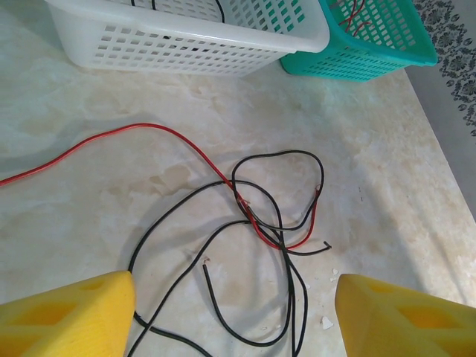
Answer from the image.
To line the tool tip up with the white basket at 141,44, do you move up or down in the image?
1: down 2: up
2
To line the tool tip up with the teal basket at 370,52, do you move up or down in the image?
1: down 2: up
2
Which direction, left or right, aligns the end effector with the teal basket at 370,52?
1: left 2: right
2
The white basket at 141,44 is to the right of the end effector, true?
1: Yes 2: No
2
In gripper-forward terms, how far away is the white basket at 141,44 from the tips?
1: 178 mm 2: 83 mm 3: 381 mm
1
